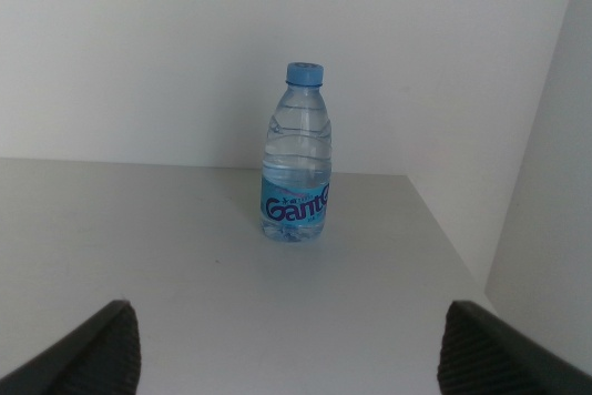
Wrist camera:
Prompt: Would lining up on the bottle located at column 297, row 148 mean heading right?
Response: Yes.

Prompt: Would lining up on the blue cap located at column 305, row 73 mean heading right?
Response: Yes.

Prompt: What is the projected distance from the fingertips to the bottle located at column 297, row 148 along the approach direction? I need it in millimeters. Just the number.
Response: 357

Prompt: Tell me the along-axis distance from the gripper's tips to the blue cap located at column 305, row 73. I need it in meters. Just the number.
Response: 0.369

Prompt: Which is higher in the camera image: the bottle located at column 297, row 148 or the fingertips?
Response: The bottle located at column 297, row 148.

